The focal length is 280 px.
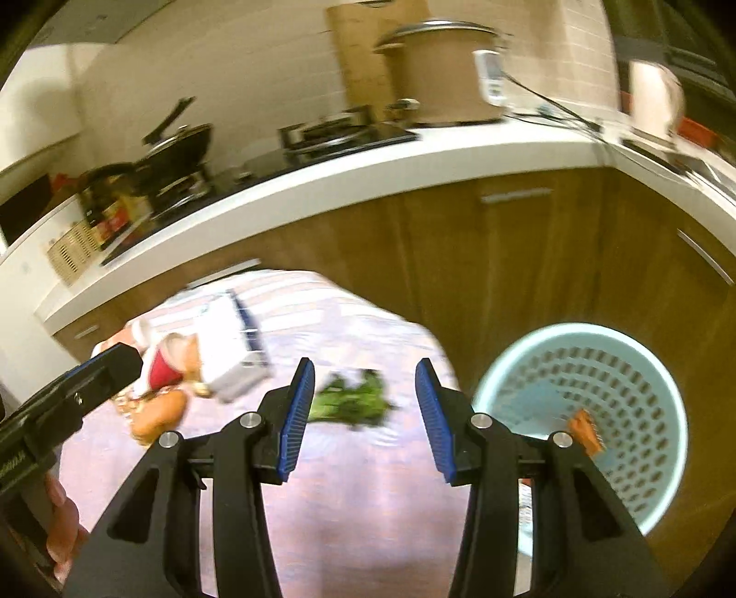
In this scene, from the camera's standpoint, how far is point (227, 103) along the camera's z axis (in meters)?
0.674

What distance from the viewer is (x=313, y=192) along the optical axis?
0.356m

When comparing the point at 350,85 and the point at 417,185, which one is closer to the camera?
the point at 417,185

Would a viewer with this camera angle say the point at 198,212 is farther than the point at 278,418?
Yes

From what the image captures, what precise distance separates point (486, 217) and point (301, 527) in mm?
475

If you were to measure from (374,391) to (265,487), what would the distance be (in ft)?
0.394

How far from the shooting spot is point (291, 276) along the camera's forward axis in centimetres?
36.9

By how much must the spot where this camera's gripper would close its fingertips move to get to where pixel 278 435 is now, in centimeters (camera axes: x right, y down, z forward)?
(-2.7, 0.4, -5.5)

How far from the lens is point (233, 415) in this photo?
22.9 cm

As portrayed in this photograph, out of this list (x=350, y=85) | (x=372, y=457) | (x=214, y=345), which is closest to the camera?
(x=372, y=457)

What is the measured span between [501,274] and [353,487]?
18.51 inches

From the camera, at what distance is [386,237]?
433 mm

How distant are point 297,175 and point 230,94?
643mm

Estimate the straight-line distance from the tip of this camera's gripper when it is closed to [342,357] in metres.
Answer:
0.135

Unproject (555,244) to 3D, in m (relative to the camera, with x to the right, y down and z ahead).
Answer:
(0.383, -0.112, 0.476)

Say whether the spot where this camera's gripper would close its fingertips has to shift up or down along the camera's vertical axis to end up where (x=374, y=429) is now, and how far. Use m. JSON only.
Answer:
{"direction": "down", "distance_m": 0.065}

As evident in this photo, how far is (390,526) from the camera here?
0.146 meters

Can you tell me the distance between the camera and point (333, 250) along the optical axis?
0.435 metres

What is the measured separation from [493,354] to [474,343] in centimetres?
9.6

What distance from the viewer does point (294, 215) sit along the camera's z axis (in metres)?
0.372

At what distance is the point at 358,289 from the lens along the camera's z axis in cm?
48.9

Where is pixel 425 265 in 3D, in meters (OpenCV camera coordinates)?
(0.100, -0.058, 0.476)

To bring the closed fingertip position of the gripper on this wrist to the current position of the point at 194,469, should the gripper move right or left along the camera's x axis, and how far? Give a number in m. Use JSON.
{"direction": "left", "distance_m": 0.053}

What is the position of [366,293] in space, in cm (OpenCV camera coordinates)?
(0.0, -1.0, 49.8)

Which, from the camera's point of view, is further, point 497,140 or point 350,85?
point 350,85

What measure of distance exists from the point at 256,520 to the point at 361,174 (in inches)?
14.69

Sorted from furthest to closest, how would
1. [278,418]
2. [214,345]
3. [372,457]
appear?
1. [214,345]
2. [372,457]
3. [278,418]
